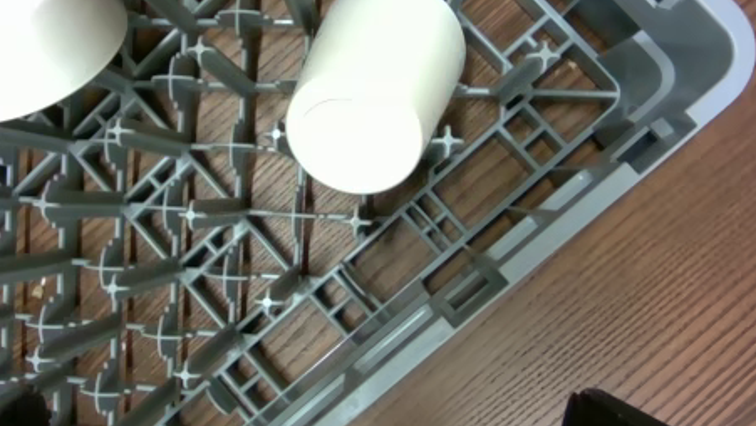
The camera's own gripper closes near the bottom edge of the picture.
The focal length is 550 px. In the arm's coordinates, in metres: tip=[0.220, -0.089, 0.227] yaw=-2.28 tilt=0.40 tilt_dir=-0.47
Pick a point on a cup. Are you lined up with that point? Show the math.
Cup: pixel (384, 62)
Spot straight below the gripper: (348, 264)
Offset right in the image ≈ 0.017 m
Offset up in the image ≈ 0.091 m
Image right, in the arm's axes = (cos(yaw), sin(yaw)) = (cos(-2.28), sin(-2.28)) = (-0.651, -0.759)
Image up, in the arm's axes = (-sin(yaw), cos(yaw)) = (0.759, -0.651)
Move = offset right · image right + offset up · image up = 0.017 · (-0.651, -0.759) + 0.091 · (0.759, -0.651) = (0.058, -0.072) m
Target = tip + move = (0.220, -0.089) + (0.058, -0.072) = (0.278, -0.161) m
Distance to move = √(0.058² + (-0.072)²) = 0.092 m
Lined up (within 0.02 m)? 0.092 ≥ 0.02, so no
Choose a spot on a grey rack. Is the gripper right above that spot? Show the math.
Grey rack: pixel (637, 27)
Spot straight below the gripper: (348, 264)
Offset right in the image ≈ 0.136 m
Offset up in the image ≈ 0.119 m
Image right, in the arm's axes = (cos(yaw), sin(yaw)) = (cos(-2.28), sin(-2.28)) = (-0.651, -0.759)
Image up, in the arm's axes = (-sin(yaw), cos(yaw)) = (0.759, -0.651)
Move = offset right · image right + offset up · image up = 0.136 · (-0.651, -0.759) + 0.119 · (0.759, -0.651) = (0.002, -0.181) m
Target = tip + move = (0.220, -0.089) + (0.002, -0.181) = (0.222, -0.270) m
Distance to move = √(0.002² + (-0.181)²) = 0.181 m
Lined up (within 0.02 m)? 0.181 ≥ 0.02, so no
